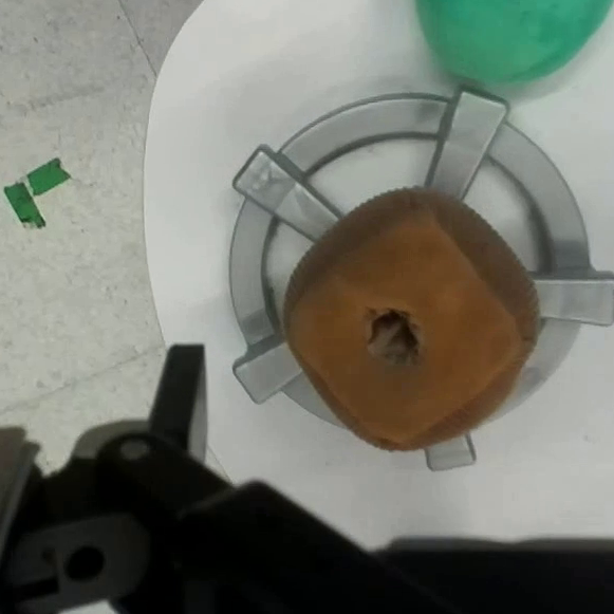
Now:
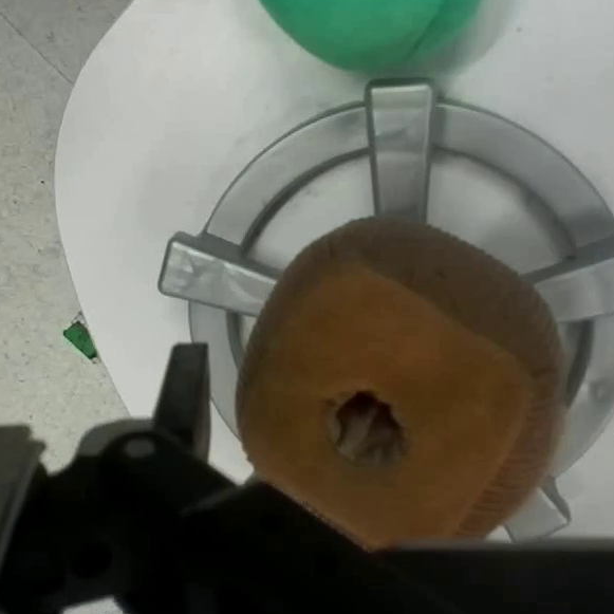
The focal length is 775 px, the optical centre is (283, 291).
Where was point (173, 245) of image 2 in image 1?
[259, 154]
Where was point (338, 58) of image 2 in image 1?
[455, 62]
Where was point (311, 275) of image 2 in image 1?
[392, 215]
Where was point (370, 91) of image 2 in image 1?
[460, 93]
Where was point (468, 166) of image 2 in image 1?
[499, 175]
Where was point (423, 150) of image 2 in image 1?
[481, 152]
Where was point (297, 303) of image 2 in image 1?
[374, 232]
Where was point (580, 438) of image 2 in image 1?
[502, 405]
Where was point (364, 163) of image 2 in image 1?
[428, 144]
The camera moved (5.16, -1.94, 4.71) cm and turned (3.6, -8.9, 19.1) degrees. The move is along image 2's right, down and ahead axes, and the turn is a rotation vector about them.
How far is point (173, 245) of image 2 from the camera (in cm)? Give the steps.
Same point in image 1: (259, 154)
Lens distortion: small
Corrected for the turn = (259, 154) rotated by (-3.6, 8.9, -19.1) degrees = (342, 198)
Shift in x = 342 - 173 = 169 px
Pixels from centre = 342 - 283 = 59 px
Depth = (focal length × move right - pixels from centre × move ahead) / shift = (775 × 5.16 - 59 × 4.71) / 169 = (3999 - 277.89) / 169 = 3721.11 / 169 = 22.0 cm
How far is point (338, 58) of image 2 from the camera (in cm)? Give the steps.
Same point in image 1: (455, 62)
Lens distortion: small
Corrected for the turn = (455, 62) rotated by (-3.6, 8.9, -19.1) degrees = (500, 41)
Shift in x = 500 - 338 = 162 px
Pixels from centre = 500 - 283 = 217 px
Depth = (focal length × move right - pixels from centre × move ahead) / shift = (775 × 5.16 - 217 × 4.71) / 162 = (3999 - 1022.07) / 162 = 2976.93 / 162 = 18.4 cm
